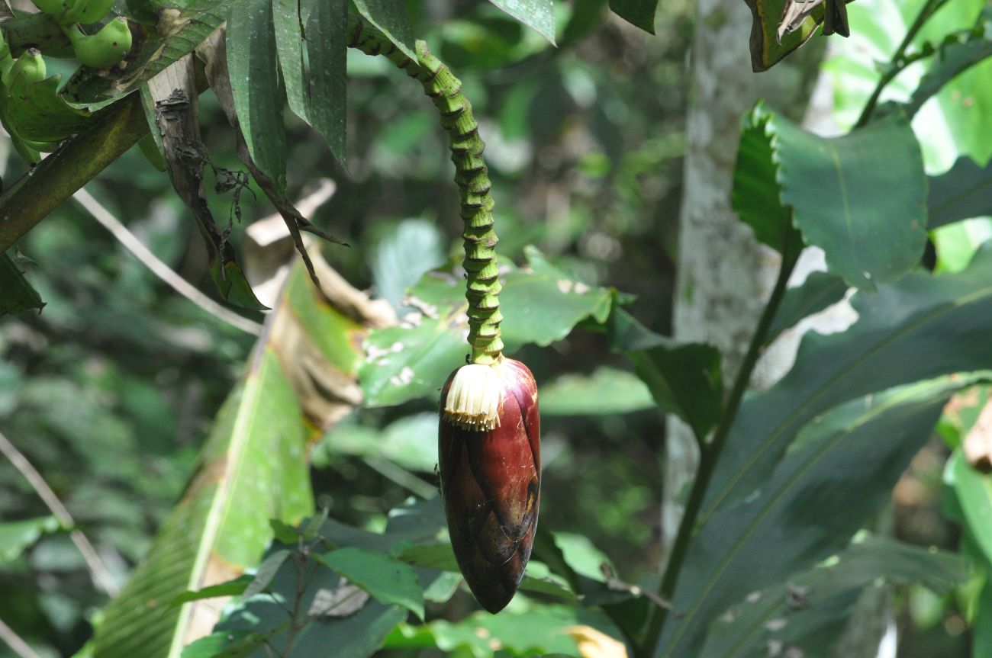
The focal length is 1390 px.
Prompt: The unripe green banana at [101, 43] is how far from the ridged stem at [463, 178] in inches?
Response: 12.5

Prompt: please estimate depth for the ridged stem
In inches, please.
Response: 45.0

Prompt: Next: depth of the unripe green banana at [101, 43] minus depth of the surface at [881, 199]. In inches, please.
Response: -15.0

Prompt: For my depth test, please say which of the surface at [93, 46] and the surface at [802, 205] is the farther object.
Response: surface at [802, 205]

